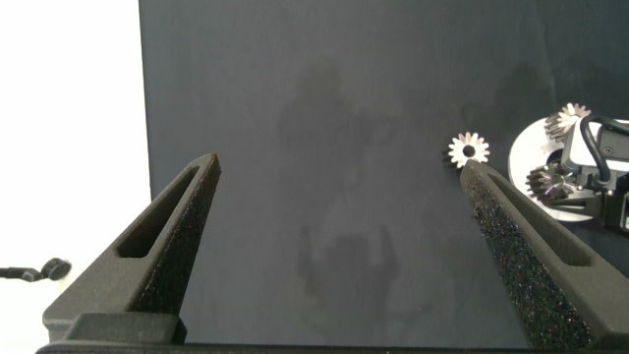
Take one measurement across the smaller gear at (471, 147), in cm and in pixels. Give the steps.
Actual size ≈ 4.9 cm
Endpoints: (448, 153), (487, 144)
Apparent size = √((487 - 448)² + (153 - 144)²) = 40 px
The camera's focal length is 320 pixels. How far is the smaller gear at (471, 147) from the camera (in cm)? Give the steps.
Distance from the camera = focal length × actual size / apparent size = 320 × 4.9 / 40 = 39.2 cm
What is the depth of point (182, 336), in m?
0.067
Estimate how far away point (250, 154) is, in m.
0.469
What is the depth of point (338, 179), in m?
0.450
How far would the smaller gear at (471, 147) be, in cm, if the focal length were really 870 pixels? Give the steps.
Distance from the camera = focal length × actual size / apparent size = 870 × 4.9 / 40 = 106.6 cm
